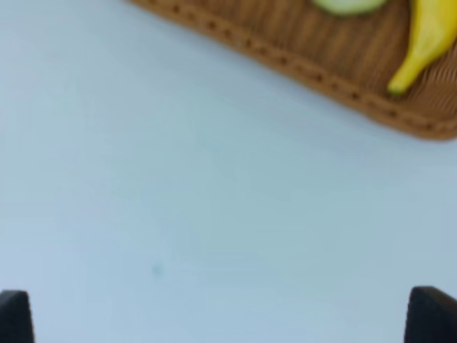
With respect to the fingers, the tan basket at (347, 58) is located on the right.
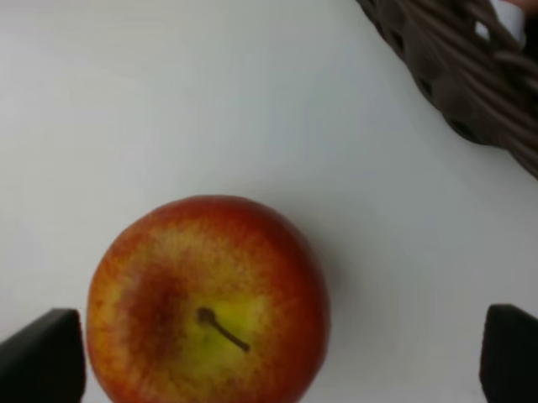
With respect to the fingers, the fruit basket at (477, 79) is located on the right.
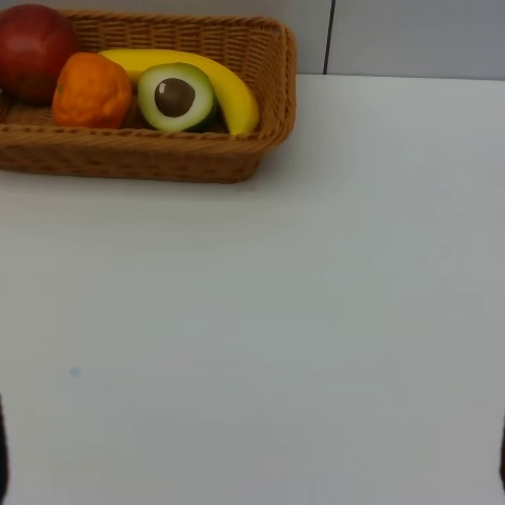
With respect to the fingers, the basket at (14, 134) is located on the left.
